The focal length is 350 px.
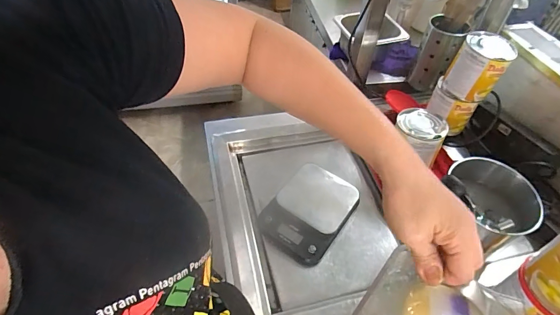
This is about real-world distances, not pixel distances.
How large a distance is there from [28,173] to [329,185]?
0.60 meters

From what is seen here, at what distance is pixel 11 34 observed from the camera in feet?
0.58

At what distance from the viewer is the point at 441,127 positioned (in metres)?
0.69

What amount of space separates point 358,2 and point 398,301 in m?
1.26

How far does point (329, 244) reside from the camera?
0.64 metres

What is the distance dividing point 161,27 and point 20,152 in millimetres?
131

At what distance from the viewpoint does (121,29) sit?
8.74 inches

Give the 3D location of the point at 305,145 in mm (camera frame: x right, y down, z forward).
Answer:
(63, -29, 836)

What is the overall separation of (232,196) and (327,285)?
25.0 centimetres

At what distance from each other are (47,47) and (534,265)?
0.59m

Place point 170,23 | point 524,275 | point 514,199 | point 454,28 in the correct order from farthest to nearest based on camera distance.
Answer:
point 454,28
point 514,199
point 524,275
point 170,23

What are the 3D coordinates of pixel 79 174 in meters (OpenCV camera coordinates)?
(-0.117, 0.010, 0.201)

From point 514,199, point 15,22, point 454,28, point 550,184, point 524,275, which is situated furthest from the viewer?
point 454,28

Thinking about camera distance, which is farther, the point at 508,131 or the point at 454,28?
the point at 454,28

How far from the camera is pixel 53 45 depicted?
0.19 m

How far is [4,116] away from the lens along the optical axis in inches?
6.88

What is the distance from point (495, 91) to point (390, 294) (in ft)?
1.88

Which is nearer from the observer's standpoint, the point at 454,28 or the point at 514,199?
the point at 514,199

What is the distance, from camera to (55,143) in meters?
0.19

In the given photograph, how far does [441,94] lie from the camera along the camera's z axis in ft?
2.57

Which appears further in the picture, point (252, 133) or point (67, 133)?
point (252, 133)

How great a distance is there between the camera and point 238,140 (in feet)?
2.63

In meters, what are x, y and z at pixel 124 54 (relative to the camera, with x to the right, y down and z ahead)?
(-0.101, -0.067, 0.224)
